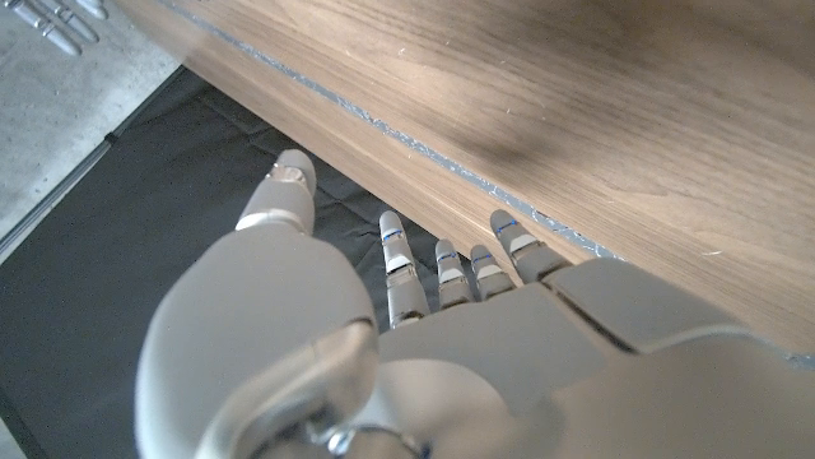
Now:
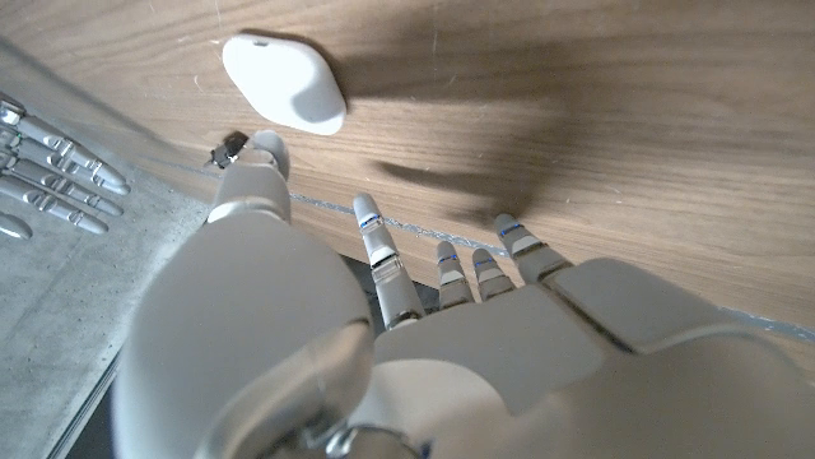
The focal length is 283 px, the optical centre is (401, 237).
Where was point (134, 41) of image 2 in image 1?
out of view
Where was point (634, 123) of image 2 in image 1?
[560, 33]
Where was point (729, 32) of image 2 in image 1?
out of view
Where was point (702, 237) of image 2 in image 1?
[591, 168]
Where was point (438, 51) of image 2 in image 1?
out of view
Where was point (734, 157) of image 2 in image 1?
[617, 85]
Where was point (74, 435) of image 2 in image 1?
[0, 257]
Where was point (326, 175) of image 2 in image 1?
[309, 40]
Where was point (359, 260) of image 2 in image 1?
[328, 164]
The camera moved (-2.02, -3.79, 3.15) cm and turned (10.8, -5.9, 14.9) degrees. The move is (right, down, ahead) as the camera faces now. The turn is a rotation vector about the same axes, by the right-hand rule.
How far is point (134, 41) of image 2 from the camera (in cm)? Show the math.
In image 1: out of view, so can't triangulate
Estimated depth ≈ 19.4 cm
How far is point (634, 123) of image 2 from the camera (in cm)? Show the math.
In image 1: (560, 33)
Lens distortion: small, but non-square pixels can throw off triangulation
Estimated depth ≈ 10.0 cm
